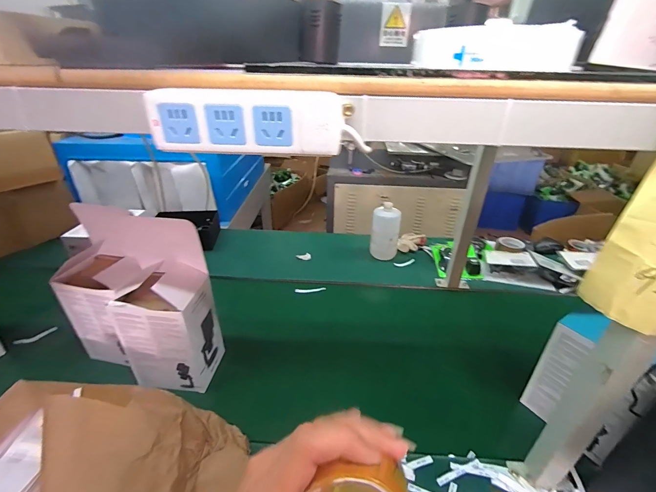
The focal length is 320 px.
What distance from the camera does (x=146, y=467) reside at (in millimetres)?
493

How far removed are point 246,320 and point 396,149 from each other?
1.62 metres

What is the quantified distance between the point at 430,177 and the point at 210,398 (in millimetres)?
1849

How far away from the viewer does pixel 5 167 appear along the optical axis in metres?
1.05

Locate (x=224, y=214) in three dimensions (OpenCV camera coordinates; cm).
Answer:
(-53.4, -16.6, 166.1)

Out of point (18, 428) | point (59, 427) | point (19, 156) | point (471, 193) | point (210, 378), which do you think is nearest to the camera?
point (59, 427)

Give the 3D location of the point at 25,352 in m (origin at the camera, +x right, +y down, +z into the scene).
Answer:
(-0.758, 0.266, 0.816)

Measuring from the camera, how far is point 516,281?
1.06 metres

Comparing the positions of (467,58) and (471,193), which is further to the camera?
(471,193)

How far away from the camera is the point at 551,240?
1206mm

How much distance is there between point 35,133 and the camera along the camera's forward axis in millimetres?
1024

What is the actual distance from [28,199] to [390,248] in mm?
1374

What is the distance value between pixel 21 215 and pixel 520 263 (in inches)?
73.16

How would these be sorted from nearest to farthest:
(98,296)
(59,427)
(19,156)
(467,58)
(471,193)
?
(467,58) → (59,427) → (98,296) → (471,193) → (19,156)

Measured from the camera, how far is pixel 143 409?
531mm

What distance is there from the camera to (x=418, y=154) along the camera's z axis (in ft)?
6.85

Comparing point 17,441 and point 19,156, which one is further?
point 19,156

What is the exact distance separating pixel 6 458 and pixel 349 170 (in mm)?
1999

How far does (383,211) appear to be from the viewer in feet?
3.69

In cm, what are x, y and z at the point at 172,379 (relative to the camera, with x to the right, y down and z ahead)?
(-33.2, 28.4, 69.2)

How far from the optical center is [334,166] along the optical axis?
222.7 centimetres

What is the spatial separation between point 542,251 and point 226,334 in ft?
3.84
